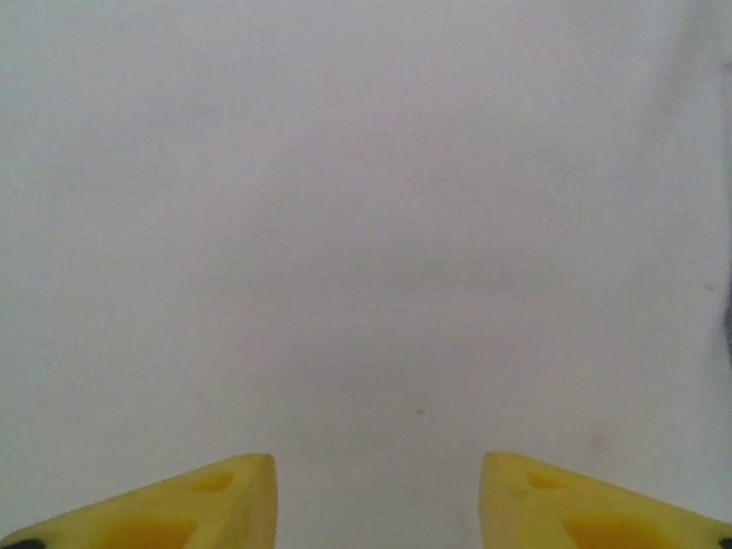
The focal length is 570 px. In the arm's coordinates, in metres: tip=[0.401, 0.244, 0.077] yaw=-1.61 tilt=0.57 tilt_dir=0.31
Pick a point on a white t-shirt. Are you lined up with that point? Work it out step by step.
White t-shirt: pixel (343, 183)
Where the gripper would land: (425, 416)
Gap right in the image ~ -0.021 m
Gap up in the image ~ 0.062 m
Image right, in the arm's axes = (cos(yaw), sin(yaw)) = (cos(-1.61), sin(-1.61)) = (-0.039, -0.999)
Image up, in the arm's axes = (-sin(yaw), cos(yaw)) = (0.999, -0.039)
Move = gap right * image right + gap up * image up = -0.021 * (-0.039, -0.999) + 0.062 * (0.999, -0.039) = (0.063, 0.019) m
Goal = tip + move = (0.401, 0.244) + (0.063, 0.019) = (0.464, 0.263) m
Distance to move = sqrt(0.063**2 + 0.019**2) = 0.066 m
Lined up (within 0.02 m)? 0.066 >= 0.02, so no
